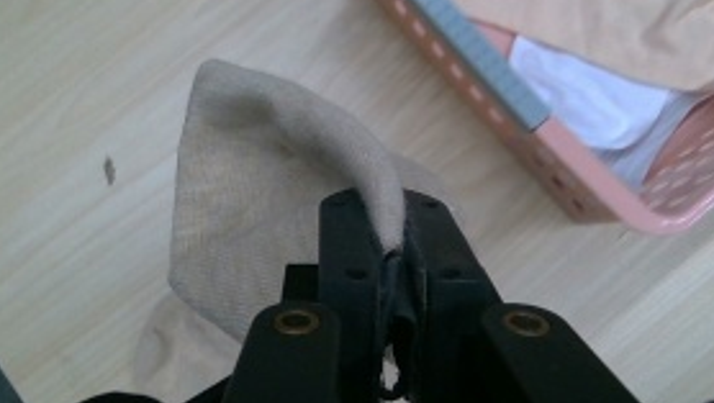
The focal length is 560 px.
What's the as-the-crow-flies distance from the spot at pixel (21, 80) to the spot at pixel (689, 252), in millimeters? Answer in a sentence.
The actual distance between the spot at pixel (21, 80) and the spot at pixel (689, 252) is close to 380mm.
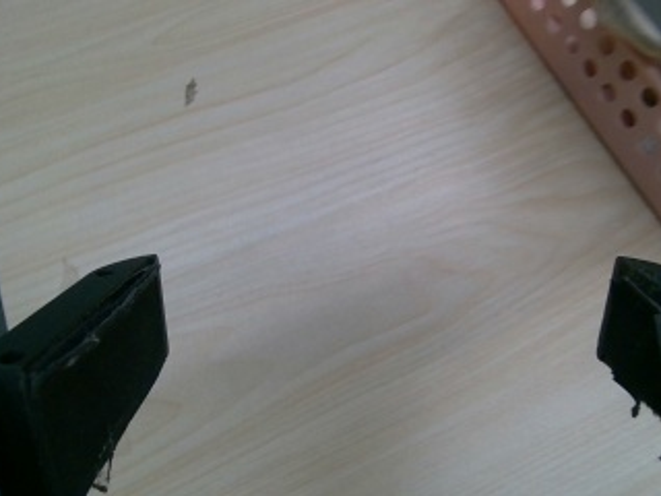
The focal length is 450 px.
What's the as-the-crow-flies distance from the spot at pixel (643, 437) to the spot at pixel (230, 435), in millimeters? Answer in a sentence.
The actual distance between the spot at pixel (643, 437) and the spot at pixel (230, 435) is close to 170mm.
